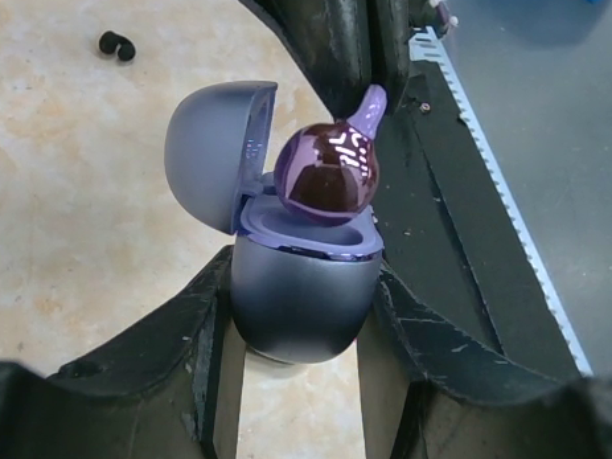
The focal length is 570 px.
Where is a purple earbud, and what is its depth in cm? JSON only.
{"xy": [325, 168], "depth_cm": 9.5}
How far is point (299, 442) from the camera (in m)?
0.314
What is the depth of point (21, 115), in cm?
37.5
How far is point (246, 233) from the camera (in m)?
0.098
